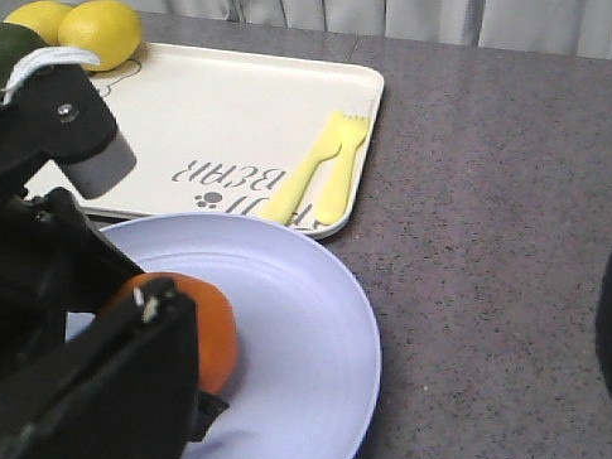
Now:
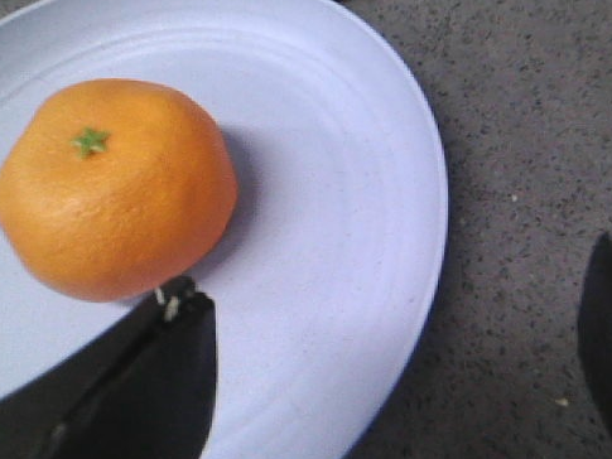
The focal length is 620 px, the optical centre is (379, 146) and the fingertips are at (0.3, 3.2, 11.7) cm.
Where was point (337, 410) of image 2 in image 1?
out of view
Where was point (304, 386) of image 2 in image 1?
out of view
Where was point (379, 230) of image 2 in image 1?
[331, 397]
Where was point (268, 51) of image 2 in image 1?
[266, 272]
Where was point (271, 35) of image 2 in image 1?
[270, 261]
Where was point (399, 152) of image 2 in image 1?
[351, 348]
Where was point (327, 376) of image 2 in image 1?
out of view
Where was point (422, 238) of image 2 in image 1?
[361, 400]
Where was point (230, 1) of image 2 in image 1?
[244, 237]
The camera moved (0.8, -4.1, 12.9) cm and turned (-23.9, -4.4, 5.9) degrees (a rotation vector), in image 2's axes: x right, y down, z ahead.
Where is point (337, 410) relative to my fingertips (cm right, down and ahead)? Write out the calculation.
Same point in image 1: out of view, so can't triangulate
Depth ~ 18.4 cm
Right of the camera = (x - centre x) * depth / focal length = (337 - 379) * 18.4 / 620 = -1.2 cm
Down from the camera = (y - centre y) * depth / focal length = (410 - 146) * 18.4 / 620 = 7.8 cm
Offset = (right, down, depth) - fingertips = (-1.2, 7.8, 18.4) - (0.3, 3.2, 11.7) = (-1.5, 4.6, 6.7) cm
Is that point where the fingertips would close? no
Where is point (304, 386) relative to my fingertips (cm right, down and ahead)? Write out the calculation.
Same point in image 1: out of view, so can't triangulate
Depth ~ 19.9 cm
Right of the camera = (x - centre x) * depth / focal length = (304 - 379) * 19.9 / 620 = -2.4 cm
Down from the camera = (y - centre y) * depth / focal length = (386 - 146) * 19.9 / 620 = 7.7 cm
Offset = (right, down, depth) - fingertips = (-2.4, 7.7, 19.9) - (0.3, 3.2, 11.7) = (-2.7, 4.5, 8.2) cm
Is that point where the fingertips would close? no
